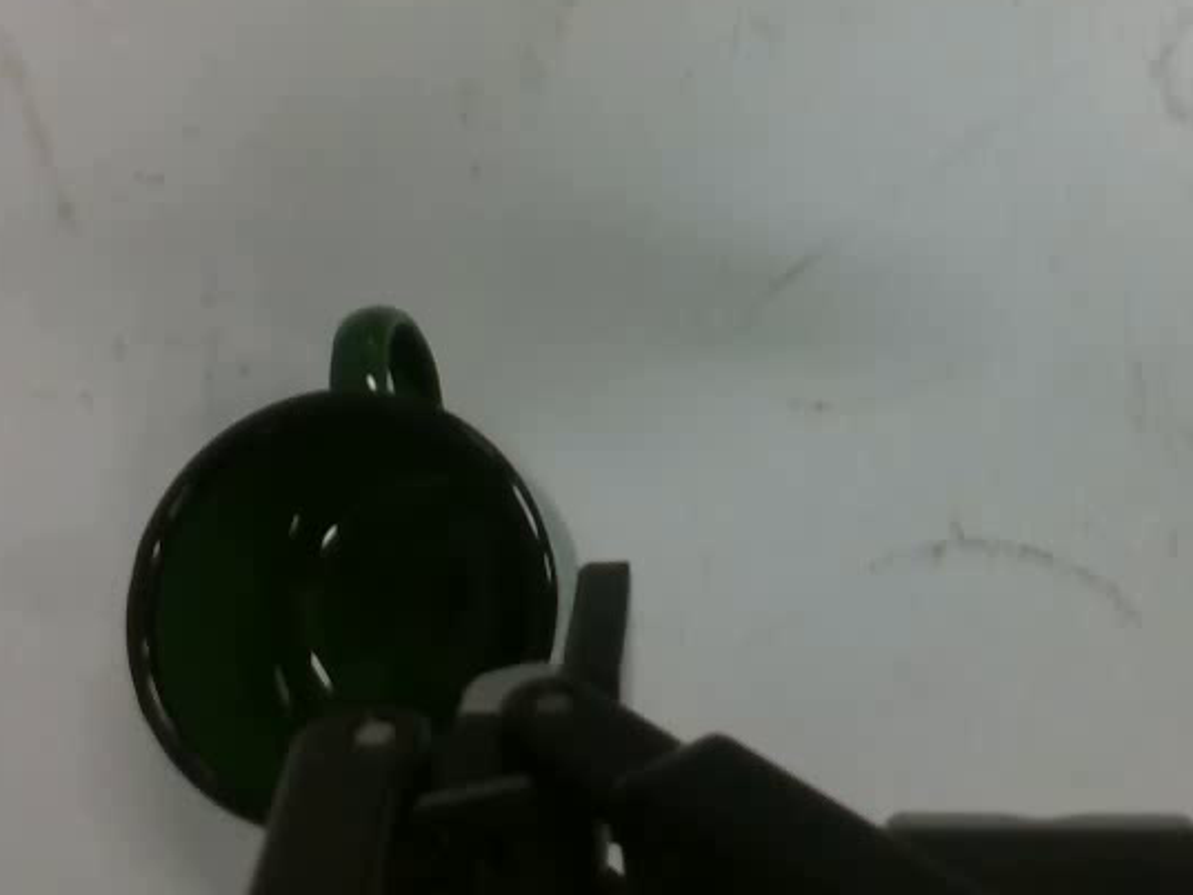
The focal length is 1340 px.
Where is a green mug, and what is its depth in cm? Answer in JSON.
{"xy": [349, 551], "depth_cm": 35.0}
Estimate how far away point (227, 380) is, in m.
0.379
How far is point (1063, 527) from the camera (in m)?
0.358
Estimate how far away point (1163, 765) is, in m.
0.348
